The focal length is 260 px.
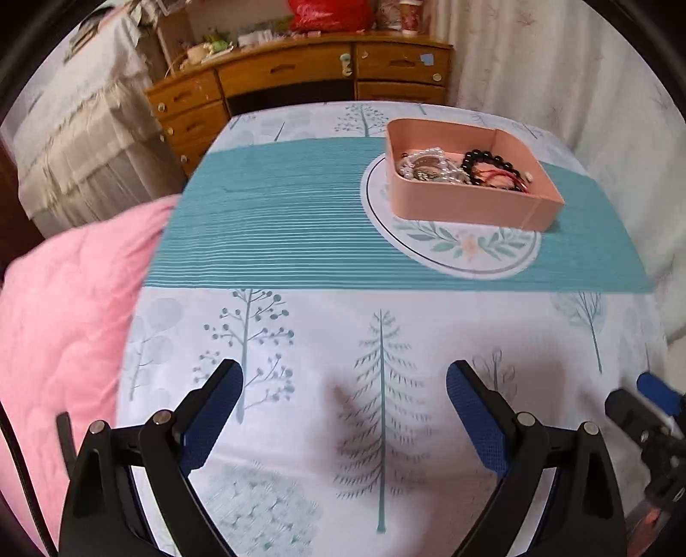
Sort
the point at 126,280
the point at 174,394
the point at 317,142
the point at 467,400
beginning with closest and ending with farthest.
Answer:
the point at 467,400, the point at 174,394, the point at 317,142, the point at 126,280

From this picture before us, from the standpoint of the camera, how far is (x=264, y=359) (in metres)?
0.182

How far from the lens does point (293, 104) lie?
0.795 meters

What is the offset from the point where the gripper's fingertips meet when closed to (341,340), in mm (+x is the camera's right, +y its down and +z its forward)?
(1, 0, 55)

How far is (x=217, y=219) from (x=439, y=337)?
243 mm

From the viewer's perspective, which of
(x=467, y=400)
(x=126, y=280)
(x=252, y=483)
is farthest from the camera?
(x=126, y=280)

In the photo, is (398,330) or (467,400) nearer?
(467,400)

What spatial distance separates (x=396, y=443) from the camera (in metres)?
0.149

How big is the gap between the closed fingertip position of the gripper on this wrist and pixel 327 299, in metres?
0.076

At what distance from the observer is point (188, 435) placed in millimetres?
63

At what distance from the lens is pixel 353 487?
0.137m

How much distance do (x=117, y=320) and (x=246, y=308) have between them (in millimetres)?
368

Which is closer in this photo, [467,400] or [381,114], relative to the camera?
[467,400]

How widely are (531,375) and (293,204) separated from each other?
0.265 metres

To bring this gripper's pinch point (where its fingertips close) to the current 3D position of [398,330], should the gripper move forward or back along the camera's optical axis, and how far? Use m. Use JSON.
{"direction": "forward", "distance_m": 0.055}

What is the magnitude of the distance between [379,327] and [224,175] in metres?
0.269

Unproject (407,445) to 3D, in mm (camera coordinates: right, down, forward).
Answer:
(44, 101, 148)

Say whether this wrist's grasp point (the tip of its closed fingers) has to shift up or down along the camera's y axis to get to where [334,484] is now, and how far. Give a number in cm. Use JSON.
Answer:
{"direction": "down", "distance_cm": 9.1}

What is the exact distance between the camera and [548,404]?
144mm

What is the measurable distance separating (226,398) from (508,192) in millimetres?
248

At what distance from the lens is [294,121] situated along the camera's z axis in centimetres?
34.6

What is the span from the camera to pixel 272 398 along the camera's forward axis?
0.169 metres

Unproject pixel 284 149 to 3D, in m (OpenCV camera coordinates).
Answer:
(-0.075, -0.187, 0.307)

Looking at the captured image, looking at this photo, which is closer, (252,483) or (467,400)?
(467,400)

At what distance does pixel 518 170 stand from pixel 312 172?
0.251 m

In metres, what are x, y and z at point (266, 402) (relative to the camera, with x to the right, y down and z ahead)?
(-0.051, 0.078, 0.167)

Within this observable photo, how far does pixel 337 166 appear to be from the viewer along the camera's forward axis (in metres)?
0.278
